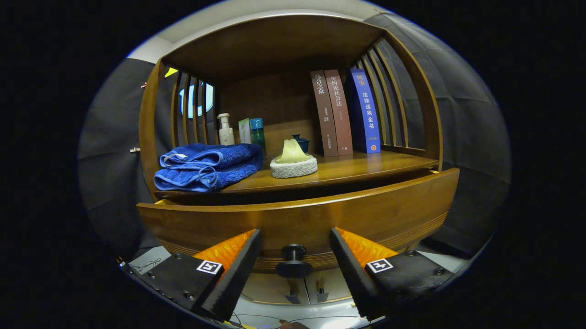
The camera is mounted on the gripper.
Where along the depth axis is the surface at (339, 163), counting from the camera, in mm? Somewhere near 264 mm.
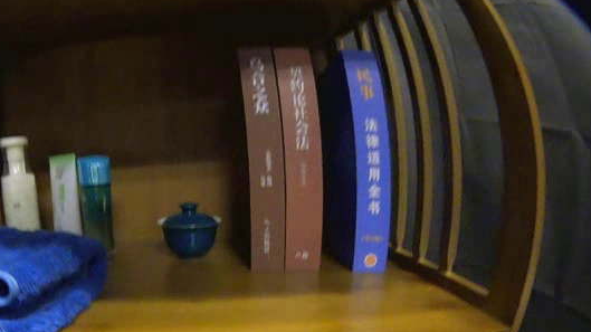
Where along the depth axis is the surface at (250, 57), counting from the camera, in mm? Somewhere near 375 mm.
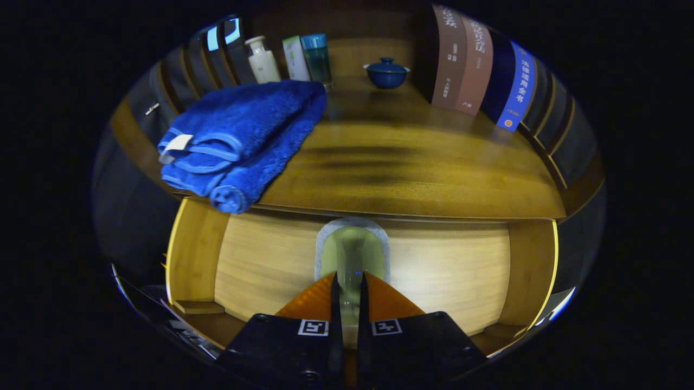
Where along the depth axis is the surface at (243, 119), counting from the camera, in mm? Somewhere near 108 mm.
